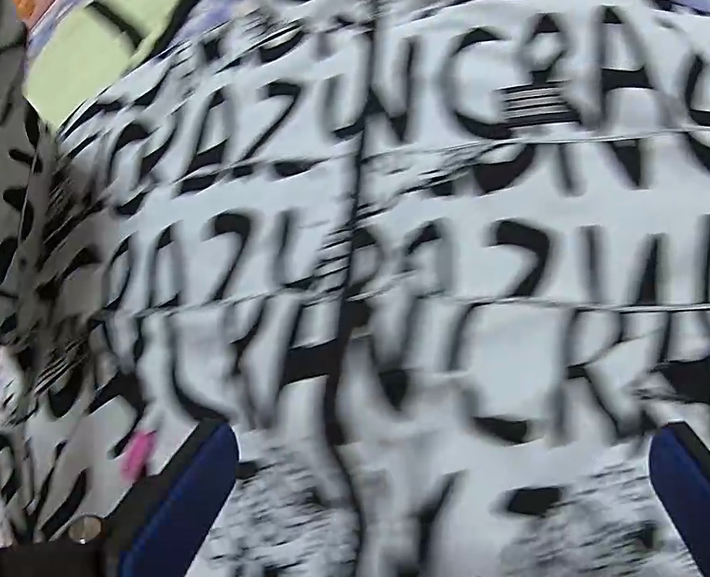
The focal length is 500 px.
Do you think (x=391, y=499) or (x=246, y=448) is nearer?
(x=391, y=499)

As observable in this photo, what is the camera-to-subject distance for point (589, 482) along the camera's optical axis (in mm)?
182

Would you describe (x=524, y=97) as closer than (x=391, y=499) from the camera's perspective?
No

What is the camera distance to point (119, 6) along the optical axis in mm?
526

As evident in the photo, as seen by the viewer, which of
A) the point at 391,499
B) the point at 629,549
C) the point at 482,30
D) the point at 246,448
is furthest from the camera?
the point at 482,30

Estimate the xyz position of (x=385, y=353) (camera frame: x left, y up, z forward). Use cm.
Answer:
(-1.5, -3.4, 25.5)

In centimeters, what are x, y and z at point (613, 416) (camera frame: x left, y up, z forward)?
(-11.5, -6.0, 19.6)

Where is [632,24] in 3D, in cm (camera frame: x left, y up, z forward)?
(-17.9, 18.0, 25.9)

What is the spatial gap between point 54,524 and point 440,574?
11.06 inches

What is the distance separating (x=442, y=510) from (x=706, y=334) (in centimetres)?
15.6

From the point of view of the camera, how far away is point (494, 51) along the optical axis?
0.309 meters

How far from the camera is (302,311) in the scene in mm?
278

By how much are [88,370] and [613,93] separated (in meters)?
0.408

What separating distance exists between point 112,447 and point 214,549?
10.6 cm

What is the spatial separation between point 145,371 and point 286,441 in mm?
120

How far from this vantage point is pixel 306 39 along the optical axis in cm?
37.2

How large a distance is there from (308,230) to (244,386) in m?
0.102

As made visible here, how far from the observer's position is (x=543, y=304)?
0.240m

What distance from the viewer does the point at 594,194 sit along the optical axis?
0.827 ft

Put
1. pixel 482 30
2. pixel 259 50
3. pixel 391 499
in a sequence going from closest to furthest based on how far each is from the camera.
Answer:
pixel 391 499 < pixel 482 30 < pixel 259 50

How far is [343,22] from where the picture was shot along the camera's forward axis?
1.213 ft

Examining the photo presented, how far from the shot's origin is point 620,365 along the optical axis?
0.694 feet

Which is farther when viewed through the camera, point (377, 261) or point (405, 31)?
point (405, 31)
